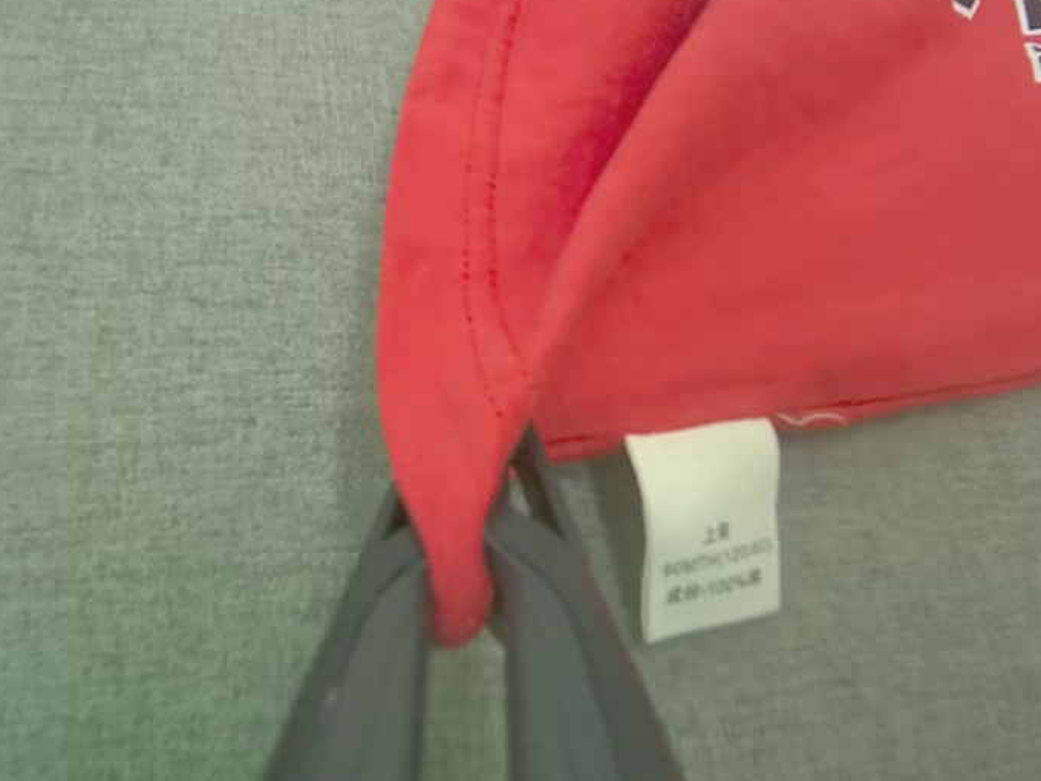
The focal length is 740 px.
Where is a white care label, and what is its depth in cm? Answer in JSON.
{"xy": [709, 524], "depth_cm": 11.9}
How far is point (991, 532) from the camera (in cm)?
13.2
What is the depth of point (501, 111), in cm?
15.3
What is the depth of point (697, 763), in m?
0.109
